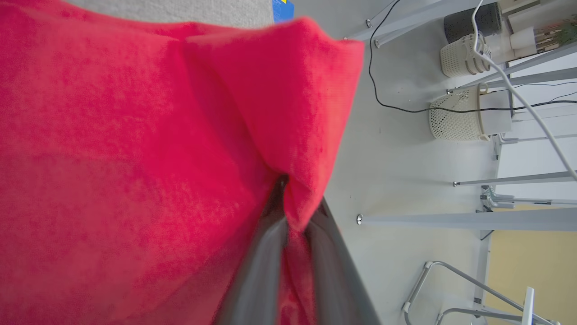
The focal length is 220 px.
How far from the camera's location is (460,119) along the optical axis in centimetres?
127.8

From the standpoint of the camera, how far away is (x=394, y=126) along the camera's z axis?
1.10 metres

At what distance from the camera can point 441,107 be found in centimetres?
132.3

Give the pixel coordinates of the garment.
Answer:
(135, 136)
